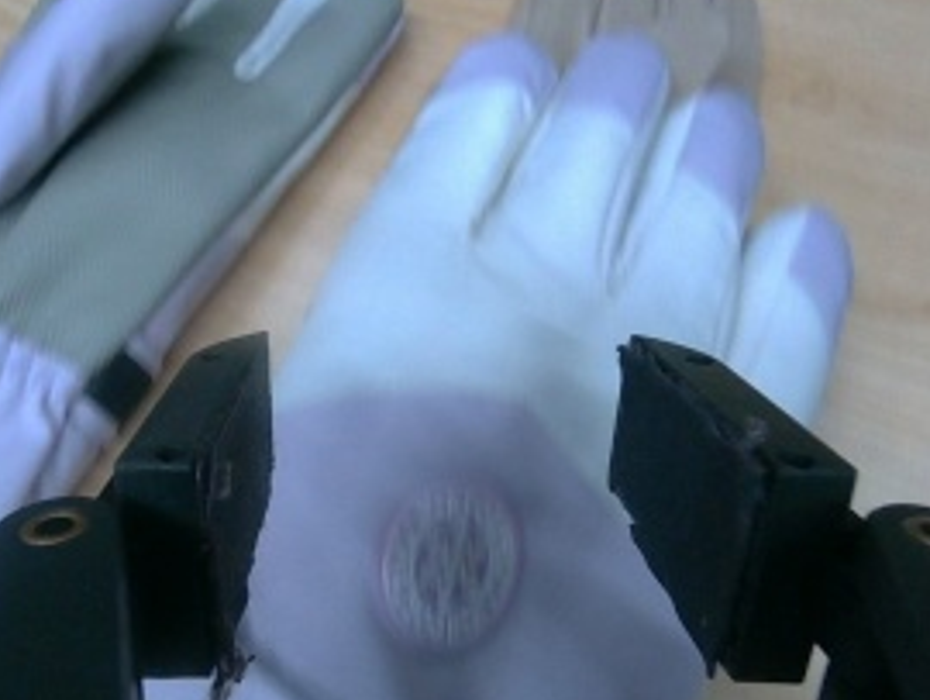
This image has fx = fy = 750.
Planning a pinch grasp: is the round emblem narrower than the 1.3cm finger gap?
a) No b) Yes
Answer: a
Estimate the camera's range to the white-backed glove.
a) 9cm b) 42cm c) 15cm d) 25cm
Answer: c
